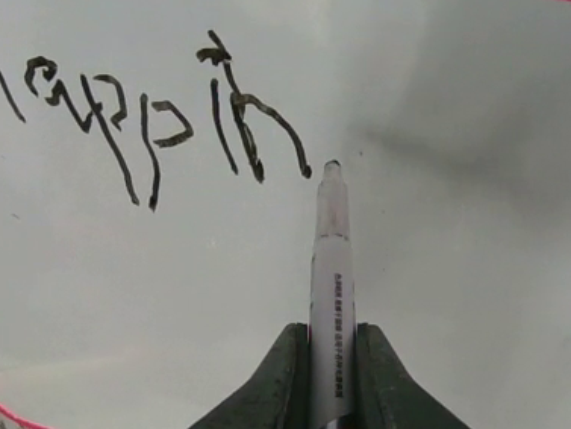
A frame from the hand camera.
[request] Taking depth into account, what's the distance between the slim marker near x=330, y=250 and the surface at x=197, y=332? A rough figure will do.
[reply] 0.14 m.
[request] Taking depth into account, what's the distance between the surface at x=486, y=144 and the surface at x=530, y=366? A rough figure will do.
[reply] 0.09 m.
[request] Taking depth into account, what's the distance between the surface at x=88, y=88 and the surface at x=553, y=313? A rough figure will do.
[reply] 0.16 m.
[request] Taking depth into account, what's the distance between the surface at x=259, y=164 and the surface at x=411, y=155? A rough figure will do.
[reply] 0.05 m.
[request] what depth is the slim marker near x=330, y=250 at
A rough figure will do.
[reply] 0.15 m.
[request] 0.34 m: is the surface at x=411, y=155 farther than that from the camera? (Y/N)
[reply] N.
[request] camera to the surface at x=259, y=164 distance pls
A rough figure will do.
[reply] 0.21 m.
